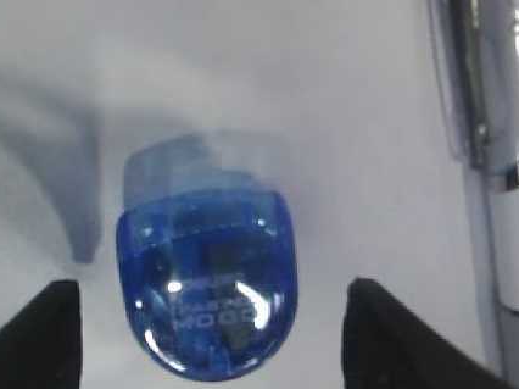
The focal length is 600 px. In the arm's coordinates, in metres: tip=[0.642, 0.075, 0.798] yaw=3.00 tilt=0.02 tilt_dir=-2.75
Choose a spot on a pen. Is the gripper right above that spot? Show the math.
Pen: pixel (492, 1)
Where the gripper would land: (213, 320)
Error right in the picture ~ 0.051 m
Error up in the picture ~ 0.061 m
Picture right, in the arm's axes = (cos(yaw), sin(yaw)) = (cos(3.00), sin(3.00)) = (-0.990, 0.141)
Picture up, in the arm's axes = (-sin(yaw), cos(yaw)) = (-0.141, -0.990)
Move = error right * picture right + error up * picture up = 0.051 * (-0.990, 0.141) + 0.061 * (-0.141, -0.990) = (-0.059, -0.053) m
Target = tip + move = (0.642, 0.075) + (-0.059, -0.053) = (0.583, 0.022) m
Length of the move = sqrt((-0.059)**2 + (-0.053)**2) = 0.079 m
Lined up (within 0.02 m)? 0.079 >= 0.02, so no
